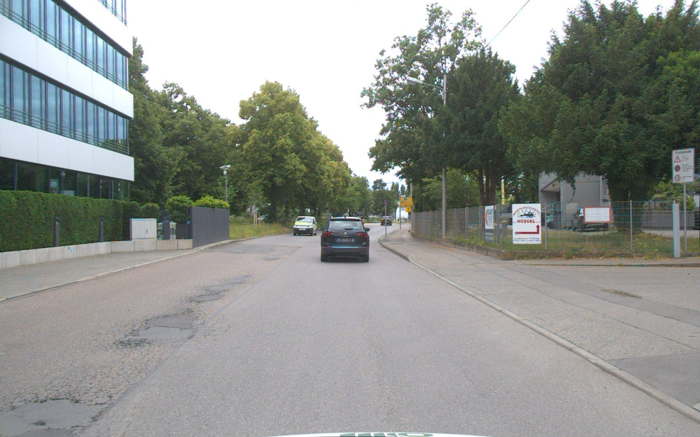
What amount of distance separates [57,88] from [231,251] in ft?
34.5

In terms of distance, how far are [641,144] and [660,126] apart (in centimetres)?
78

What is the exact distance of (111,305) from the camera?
10793 millimetres

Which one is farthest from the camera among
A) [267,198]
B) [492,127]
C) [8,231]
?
[267,198]

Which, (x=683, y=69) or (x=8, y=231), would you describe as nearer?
(x=8, y=231)

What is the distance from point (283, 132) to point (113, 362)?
5522 centimetres

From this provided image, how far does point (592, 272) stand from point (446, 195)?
14865 millimetres

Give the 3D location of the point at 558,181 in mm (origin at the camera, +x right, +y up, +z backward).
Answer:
(8646, 1377, -25128)

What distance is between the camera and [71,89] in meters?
26.6

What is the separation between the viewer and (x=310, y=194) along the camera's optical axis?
75.8 metres

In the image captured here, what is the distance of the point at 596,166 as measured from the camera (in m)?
21.7

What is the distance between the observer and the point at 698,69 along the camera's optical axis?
62.1 ft

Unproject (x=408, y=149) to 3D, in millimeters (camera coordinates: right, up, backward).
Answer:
(3678, 4321, -40775)

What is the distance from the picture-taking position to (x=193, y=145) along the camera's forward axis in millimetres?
60586

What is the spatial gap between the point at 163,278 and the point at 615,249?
44.7 ft

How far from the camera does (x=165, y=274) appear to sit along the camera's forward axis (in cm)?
1728

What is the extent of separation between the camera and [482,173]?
99.3ft

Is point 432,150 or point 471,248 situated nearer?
point 471,248

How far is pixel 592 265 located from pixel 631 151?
4.78 metres

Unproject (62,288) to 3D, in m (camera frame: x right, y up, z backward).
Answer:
(-6.65, -1.60, -13.36)

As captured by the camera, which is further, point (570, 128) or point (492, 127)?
point (492, 127)

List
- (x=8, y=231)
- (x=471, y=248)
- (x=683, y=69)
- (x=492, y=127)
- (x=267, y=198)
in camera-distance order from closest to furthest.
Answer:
(x=8, y=231) < (x=683, y=69) < (x=471, y=248) < (x=492, y=127) < (x=267, y=198)

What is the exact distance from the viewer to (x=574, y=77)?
19864mm
